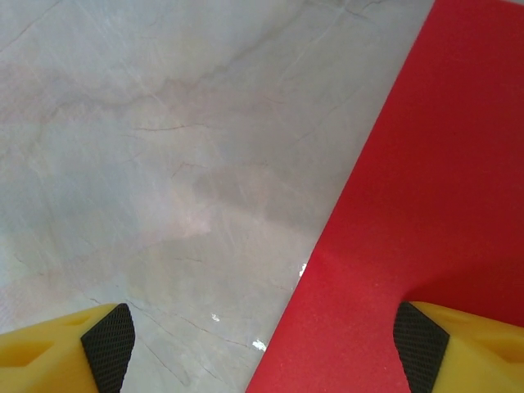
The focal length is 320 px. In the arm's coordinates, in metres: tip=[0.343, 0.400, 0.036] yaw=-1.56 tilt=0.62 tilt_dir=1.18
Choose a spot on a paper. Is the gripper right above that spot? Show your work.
Paper: pixel (426, 188)
Where the gripper would land: (299, 285)
Offset right in the image ≈ 0.036 m
Offset up in the image ≈ 0.038 m
Image right, in the arm's axes = (cos(yaw), sin(yaw)) = (cos(-1.56), sin(-1.56)) = (0.011, -1.000)
Image up, in the arm's axes = (-sin(yaw), cos(yaw)) = (1.000, 0.011)
Move = offset right × image right + offset up × image up = 0.036 × (0.011, -1.000) + 0.038 × (1.000, 0.011) = (0.038, -0.036) m
Target = tip + move = (0.343, 0.400) + (0.038, -0.036) = (0.381, 0.364) m
Length of the move = √(0.038² + (-0.036)²) = 0.052 m
Lined up (within 0.02 m)? 0.052 ≥ 0.02, so no
